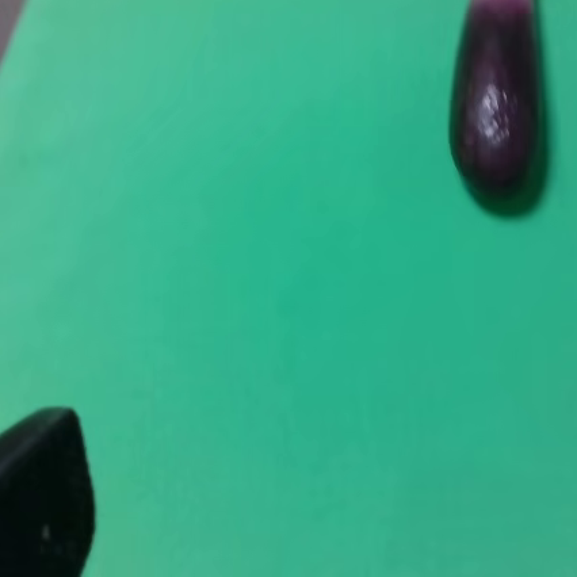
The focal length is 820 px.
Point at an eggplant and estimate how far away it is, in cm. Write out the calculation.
Location: (493, 133)
Edge pixels: (455, 62), (537, 62)
Span in the image = 537 − 455 = 82 px
True span ≈ 3.9 cm
Depth = focal length × true span / span in the image = 820 × 3.9 / 82 = 39.0 cm
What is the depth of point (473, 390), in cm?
37.4
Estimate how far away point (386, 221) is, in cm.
40.4
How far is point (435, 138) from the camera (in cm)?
41.9
